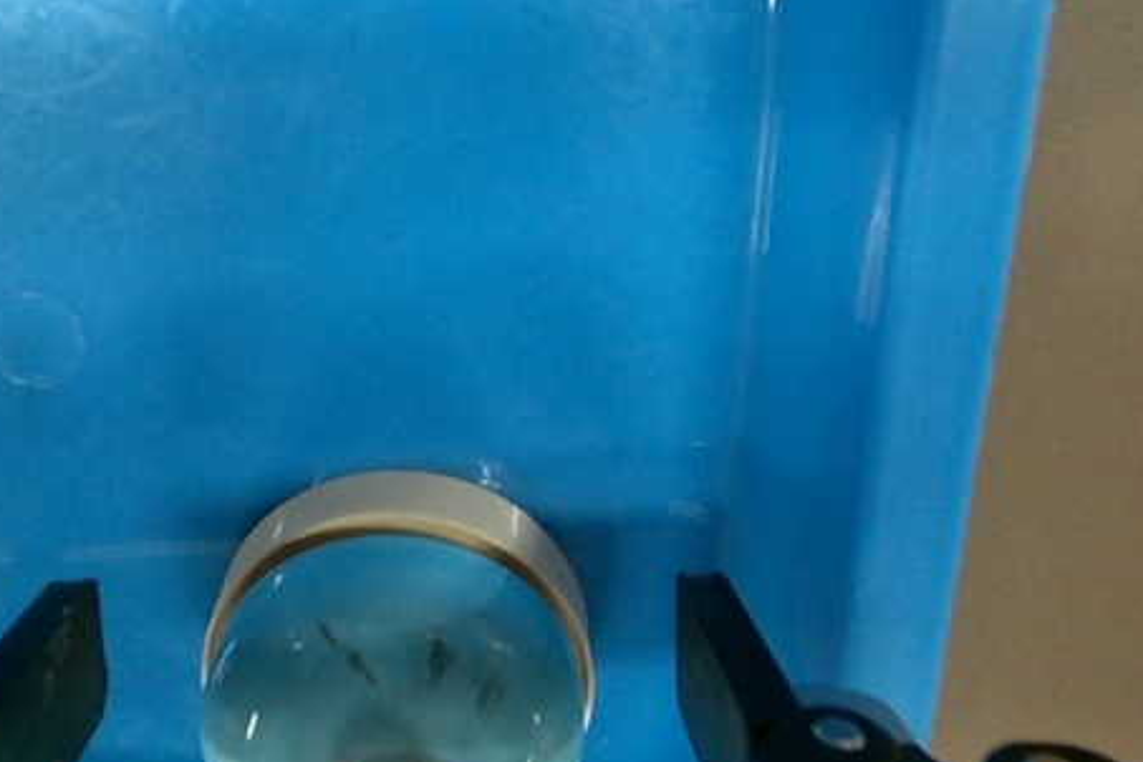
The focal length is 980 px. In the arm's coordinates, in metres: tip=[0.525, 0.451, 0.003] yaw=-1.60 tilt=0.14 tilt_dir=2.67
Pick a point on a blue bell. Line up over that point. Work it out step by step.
Blue bell: at (389, 657)
Where the gripper would land: (388, 594)
Offset right in the picture ≈ 0.004 m
Offset up in the picture ≈ 0.010 m (as if seen from straight overhead; perspective puts the point's pixel below the landing spot)
Picture right, in the arm's axes = (cos(yaw), sin(yaw)) = (cos(-1.60), sin(-1.60)) = (-0.029, -1.000)
Picture up, in the arm's axes = (-sin(yaw), cos(yaw)) = (1.000, -0.029)
Move = offset right × picture right + offset up × picture up = 0.004 × (-0.029, -1.000) + 0.010 × (1.000, -0.029) = (0.010, -0.004) m
Target = tip + move = (0.525, 0.451) + (0.010, -0.004) = (0.535, 0.447) m
Length of the move = √(0.010² + (-0.004)²) = 0.011 m
Already lined up (within 0.02 m)? 0.011 < 0.02, so yes
